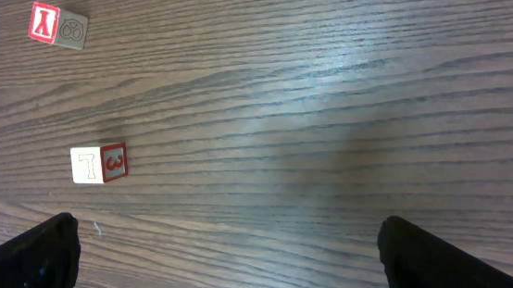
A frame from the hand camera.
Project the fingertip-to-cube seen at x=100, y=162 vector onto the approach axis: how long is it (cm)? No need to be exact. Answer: ~13 centimetres
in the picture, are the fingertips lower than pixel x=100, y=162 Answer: yes
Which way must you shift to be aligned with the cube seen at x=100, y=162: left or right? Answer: left
